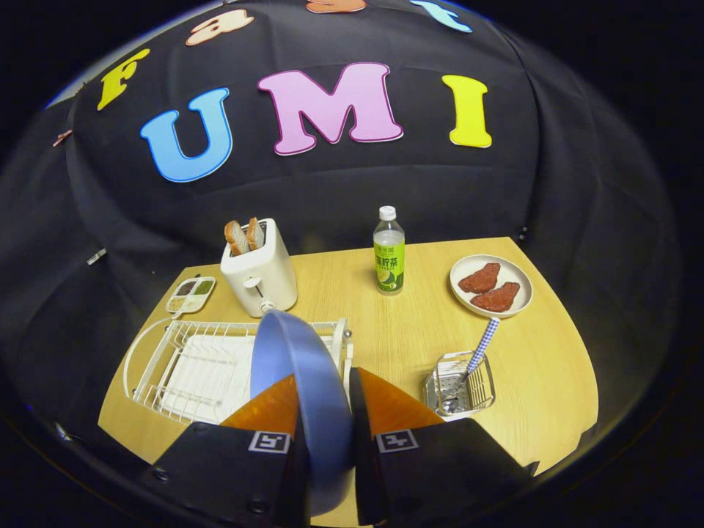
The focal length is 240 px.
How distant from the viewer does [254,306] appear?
0.475 meters

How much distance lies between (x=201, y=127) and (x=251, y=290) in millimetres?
556

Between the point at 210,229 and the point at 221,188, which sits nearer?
the point at 221,188

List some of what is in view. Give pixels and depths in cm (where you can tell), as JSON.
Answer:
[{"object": "blue plate", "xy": [298, 375]}, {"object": "small wire basket", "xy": [460, 384]}, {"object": "white dish rack", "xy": [188, 367], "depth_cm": 38.8}]

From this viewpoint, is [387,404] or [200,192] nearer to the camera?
[387,404]

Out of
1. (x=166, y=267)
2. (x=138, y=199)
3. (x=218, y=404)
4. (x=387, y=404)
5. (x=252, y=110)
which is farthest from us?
(x=166, y=267)

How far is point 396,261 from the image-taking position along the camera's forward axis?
0.453m

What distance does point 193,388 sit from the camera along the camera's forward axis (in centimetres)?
34.3

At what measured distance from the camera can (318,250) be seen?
76.8 centimetres

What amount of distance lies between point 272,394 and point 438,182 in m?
0.728

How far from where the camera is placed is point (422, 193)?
2.224 ft

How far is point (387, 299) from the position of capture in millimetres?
507

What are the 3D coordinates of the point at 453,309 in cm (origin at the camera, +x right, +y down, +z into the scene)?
(20.9, 10.3, 45.4)

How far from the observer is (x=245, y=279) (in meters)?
0.428

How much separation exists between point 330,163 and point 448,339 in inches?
22.16

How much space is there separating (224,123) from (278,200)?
0.319 m

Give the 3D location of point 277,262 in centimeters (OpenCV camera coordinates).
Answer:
(-14.3, -0.3, 44.8)

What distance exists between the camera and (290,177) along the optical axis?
610 millimetres
